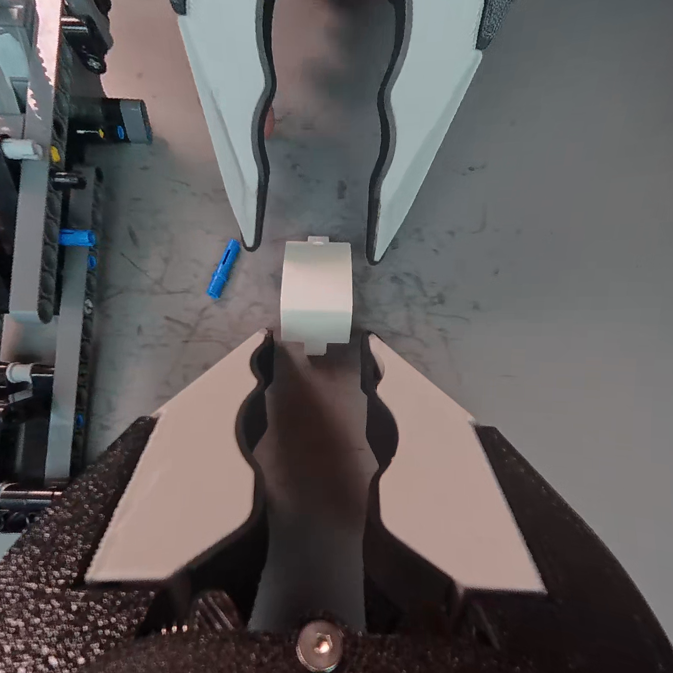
closer: the spot at (622,265) or the spot at (536,449) ... The spot at (536,449).
sensor-to-spot at (485,226) distance ... 6.9 inches.
farther of the spot at (31,490) and the spot at (501,243) ... The spot at (501,243).
the spot at (195,227) depth value ... 6.6 inches.
the spot at (6,173) z distance from camera ... 4.7 inches.
3D distance between the spot at (485,226) and the spot at (536,449) ... 3.5 inches.
